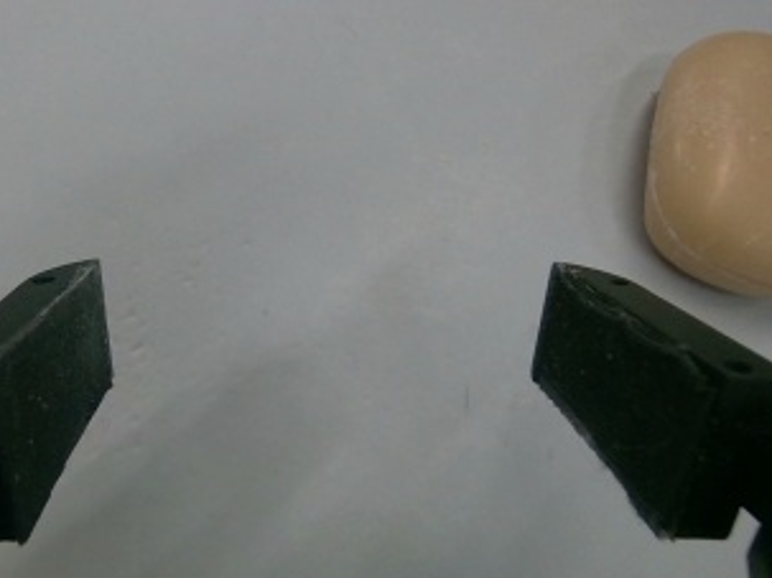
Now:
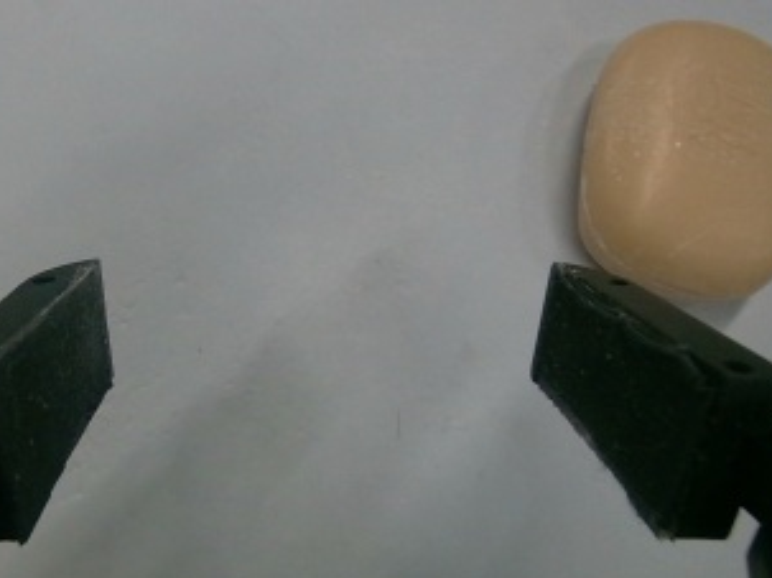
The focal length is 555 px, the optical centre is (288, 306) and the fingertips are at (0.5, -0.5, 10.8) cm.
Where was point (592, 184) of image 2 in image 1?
[662, 176]
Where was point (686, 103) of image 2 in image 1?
[758, 102]
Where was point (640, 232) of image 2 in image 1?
[714, 221]
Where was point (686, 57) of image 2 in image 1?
[754, 61]
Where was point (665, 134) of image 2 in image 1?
[738, 129]
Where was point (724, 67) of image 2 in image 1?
out of view
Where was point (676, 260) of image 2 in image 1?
[751, 250]
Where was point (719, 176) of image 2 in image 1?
out of view
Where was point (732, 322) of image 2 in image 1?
out of view
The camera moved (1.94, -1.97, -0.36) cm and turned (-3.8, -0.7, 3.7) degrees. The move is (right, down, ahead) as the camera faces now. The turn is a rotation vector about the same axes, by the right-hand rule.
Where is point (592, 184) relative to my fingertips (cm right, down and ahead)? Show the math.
In image 1: (662, 176)
Lens distortion: small
Corrected for the turn = (662, 176) rotated by (3.8, 0.7, -3.7) degrees = (669, 110)
Disparity in x = 669 - 592 = 77 px
Pixels from centre = 669 - 288 = 381 px
Depth = (focal length * move right - pixels from centre * move ahead) / disparity = (555 * 1.94 - 381 * (-0.36)) / 77 = (1076.7 - (-137.16)) / 77 = 1213.86 / 77 = 15.8 cm
Right of the camera = (x - centre x) * depth / focal length = (592 - 288) * 15.8 / 555 = 8.7 cm
Down from the camera = (y - centre y) * depth / focal length = (184 - 306) * 15.8 / 555 = -3.5 cm
From the fingertips = (right, down, depth) - fingertips = (8.7, -3.5, 15.8) - (0.5, -0.5, 10.8) = (8.2, -3.0, 5.0) cm
Between the fingers? no
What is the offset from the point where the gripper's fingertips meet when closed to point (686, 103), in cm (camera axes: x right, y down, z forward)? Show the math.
In image 1: (758, 102)
Lens distortion: small
Corrected for the turn = (758, 102) rotated by (3.8, 0.7, -3.7) degrees = (768, 25)
Disparity in x = 768 - 686 = 82 px
Pixels from centre = 768 - 288 = 480 px
Depth = (focal length * move right - pixels from centre * move ahead) / disparity = (555 * 1.94 - 480 * (-0.36)) / 82 = (1076.7 - (-172.8)) / 82 = 1249.5 / 82 = 15.2 cm
Right of the camera = (x - centre x) * depth / focal length = (686 - 288) * 15.2 / 555 = 10.9 cm
Down from the camera = (y - centre y) * depth / focal length = (103 - 306) * 15.2 / 555 = -5.6 cm
From the fingertips = (right, down, depth) - fingertips = (10.9, -5.6, 15.2) - (0.5, -0.5, 10.8) = (10.4, -5.1, 4.4) cm
Between the fingers? no
